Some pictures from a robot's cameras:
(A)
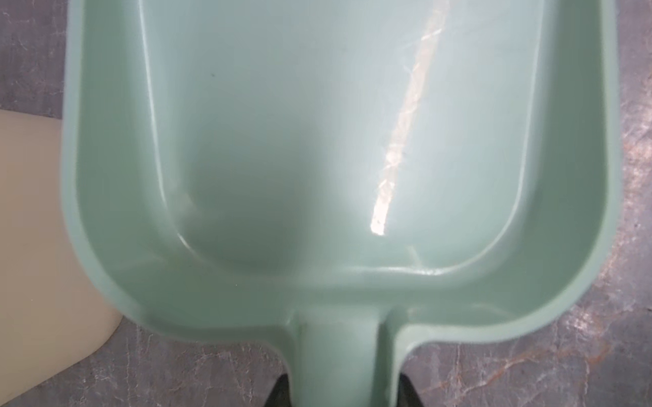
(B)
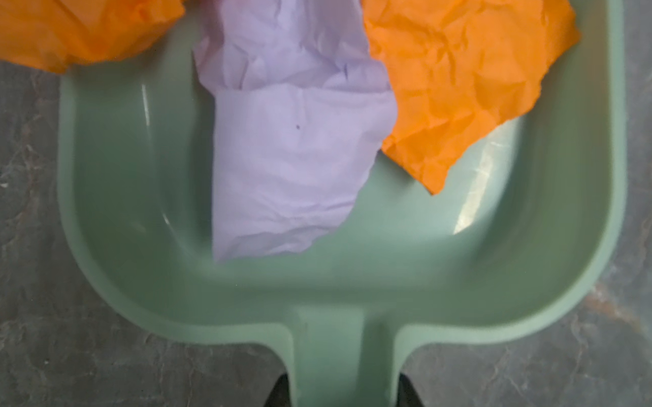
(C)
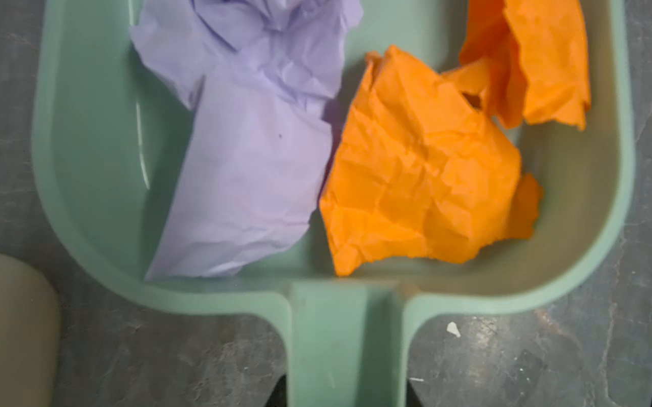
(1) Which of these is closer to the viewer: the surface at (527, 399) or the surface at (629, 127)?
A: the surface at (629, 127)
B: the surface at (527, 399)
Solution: A
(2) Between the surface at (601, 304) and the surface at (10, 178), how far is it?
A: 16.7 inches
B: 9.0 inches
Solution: A
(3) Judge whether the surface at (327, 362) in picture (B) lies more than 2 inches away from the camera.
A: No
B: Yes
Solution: B
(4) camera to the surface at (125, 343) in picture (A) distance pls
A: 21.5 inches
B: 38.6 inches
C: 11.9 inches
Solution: C
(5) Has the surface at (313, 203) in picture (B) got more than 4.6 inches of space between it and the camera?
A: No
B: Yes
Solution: A
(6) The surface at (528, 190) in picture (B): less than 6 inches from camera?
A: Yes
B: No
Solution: A
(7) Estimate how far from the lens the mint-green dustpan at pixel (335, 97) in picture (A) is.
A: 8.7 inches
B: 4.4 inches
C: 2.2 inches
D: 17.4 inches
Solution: B
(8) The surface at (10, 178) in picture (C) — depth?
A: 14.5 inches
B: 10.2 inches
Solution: B
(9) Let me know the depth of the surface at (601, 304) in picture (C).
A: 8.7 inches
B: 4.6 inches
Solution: A
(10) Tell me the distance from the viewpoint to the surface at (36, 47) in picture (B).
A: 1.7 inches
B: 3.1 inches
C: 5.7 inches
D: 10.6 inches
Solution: B
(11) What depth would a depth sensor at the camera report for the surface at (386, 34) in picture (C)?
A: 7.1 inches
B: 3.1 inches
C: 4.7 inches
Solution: C
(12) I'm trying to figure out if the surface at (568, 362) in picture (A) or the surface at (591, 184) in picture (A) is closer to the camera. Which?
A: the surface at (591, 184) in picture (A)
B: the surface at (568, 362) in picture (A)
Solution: A
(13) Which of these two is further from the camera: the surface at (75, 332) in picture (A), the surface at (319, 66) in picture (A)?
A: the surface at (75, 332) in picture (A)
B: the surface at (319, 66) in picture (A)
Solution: A
